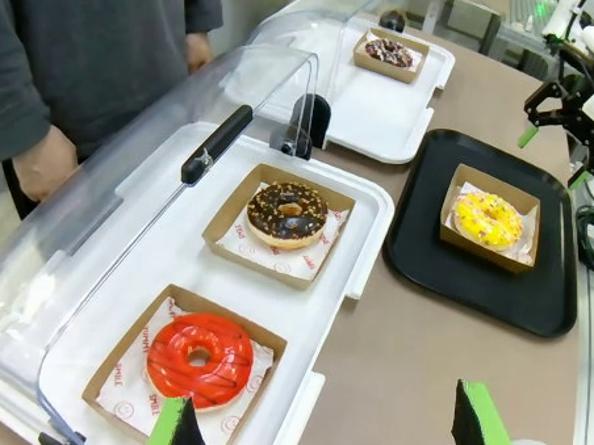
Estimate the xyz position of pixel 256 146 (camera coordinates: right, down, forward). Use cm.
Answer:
(-5.4, -10.3, 63.5)

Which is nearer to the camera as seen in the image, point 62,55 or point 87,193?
point 87,193

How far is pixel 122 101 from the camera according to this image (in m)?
0.606

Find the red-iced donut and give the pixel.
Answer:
[200, 360]

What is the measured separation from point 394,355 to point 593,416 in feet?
1.336

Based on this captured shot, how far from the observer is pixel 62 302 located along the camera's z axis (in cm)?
27.8

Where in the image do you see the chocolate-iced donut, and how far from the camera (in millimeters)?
(287,211), 553 millimeters

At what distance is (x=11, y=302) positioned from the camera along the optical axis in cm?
27.4

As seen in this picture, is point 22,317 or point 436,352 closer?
point 22,317

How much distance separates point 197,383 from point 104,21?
43.6cm

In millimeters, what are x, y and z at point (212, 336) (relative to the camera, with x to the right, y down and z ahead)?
(-76, 102, 415)

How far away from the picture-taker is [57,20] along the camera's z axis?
47.8cm

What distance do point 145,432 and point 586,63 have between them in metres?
0.596

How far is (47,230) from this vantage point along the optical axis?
0.310 metres

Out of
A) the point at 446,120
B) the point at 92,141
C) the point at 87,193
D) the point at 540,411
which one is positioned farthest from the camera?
the point at 446,120

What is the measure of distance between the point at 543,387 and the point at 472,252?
0.196 metres

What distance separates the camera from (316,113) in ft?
2.121

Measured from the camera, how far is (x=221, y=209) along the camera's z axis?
1.757 ft

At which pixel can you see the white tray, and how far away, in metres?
(312, 387), 0.412 metres

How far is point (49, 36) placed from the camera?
0.486 metres
